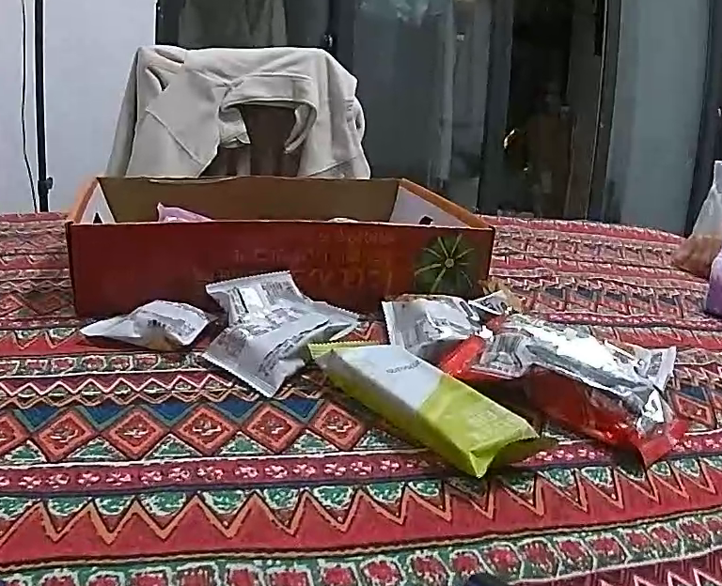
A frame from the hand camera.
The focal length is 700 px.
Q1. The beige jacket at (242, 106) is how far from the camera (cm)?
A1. 147.1cm.

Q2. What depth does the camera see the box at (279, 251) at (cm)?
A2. 50.6cm.

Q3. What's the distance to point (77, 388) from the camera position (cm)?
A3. 37.5cm.

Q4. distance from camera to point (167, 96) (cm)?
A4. 140.9cm.

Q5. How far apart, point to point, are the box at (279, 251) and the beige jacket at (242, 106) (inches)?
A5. 41.4in.

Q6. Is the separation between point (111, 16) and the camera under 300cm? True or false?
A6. True.

